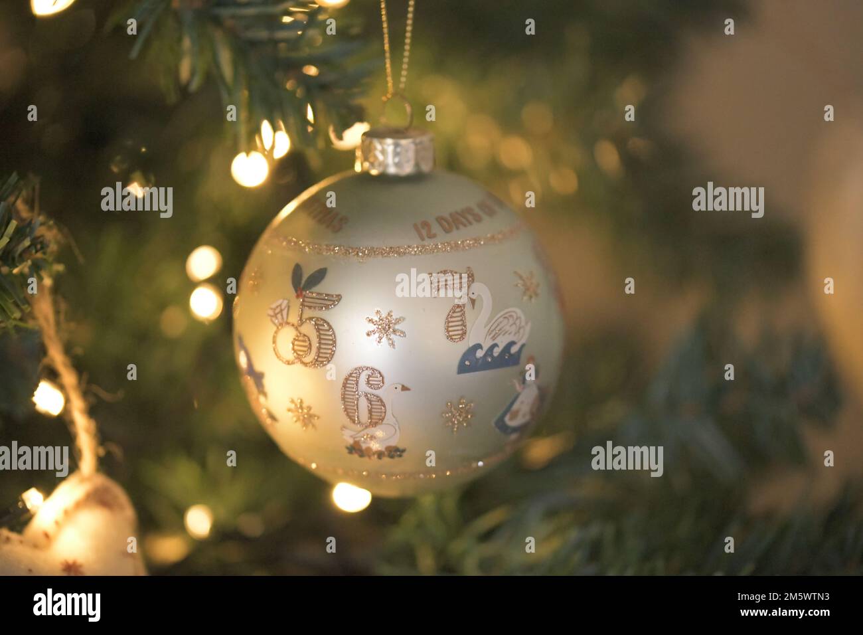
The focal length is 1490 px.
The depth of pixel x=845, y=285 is 18.8 in.
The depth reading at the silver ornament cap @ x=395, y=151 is 14.4 in.
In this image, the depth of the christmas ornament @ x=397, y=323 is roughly 13.5 in.
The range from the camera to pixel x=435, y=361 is 13.6 in.
